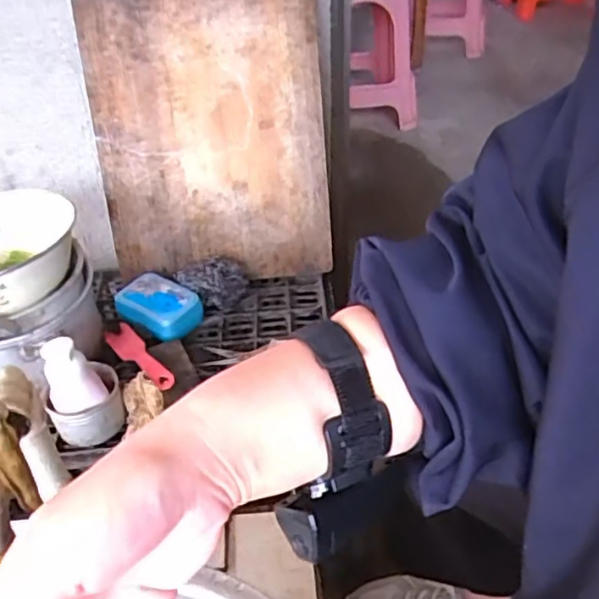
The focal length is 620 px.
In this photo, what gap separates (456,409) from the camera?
0.928 ft

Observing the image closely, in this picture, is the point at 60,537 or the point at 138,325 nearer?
the point at 60,537

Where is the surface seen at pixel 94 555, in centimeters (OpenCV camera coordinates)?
(-7.5, 9.3, 22.3)

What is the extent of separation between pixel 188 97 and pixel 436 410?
0.658 meters

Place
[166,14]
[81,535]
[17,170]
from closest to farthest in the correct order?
[81,535]
[166,14]
[17,170]

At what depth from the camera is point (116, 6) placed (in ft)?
2.518

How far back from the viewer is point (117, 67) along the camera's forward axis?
2.603 ft

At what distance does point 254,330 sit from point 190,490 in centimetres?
57.4

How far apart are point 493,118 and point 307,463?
2112 millimetres

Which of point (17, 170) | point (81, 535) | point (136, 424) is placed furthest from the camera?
point (17, 170)

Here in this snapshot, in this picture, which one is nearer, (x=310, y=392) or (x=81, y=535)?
(x=81, y=535)

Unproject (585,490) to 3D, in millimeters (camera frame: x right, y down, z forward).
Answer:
(123, 82, 269)

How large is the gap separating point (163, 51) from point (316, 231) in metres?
0.312

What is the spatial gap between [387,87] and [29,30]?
1520 millimetres

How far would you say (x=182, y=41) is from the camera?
0.800 meters

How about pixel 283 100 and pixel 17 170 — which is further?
pixel 17 170

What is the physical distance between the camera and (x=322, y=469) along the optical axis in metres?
0.291

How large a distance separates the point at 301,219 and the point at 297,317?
140mm

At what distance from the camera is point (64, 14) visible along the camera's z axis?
0.798 meters

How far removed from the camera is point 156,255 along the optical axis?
0.881m

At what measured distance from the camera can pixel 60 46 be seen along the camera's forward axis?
0.820 meters

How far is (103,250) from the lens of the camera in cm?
105.1

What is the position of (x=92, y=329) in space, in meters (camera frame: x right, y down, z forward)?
(-0.260, 0.037, 0.770)
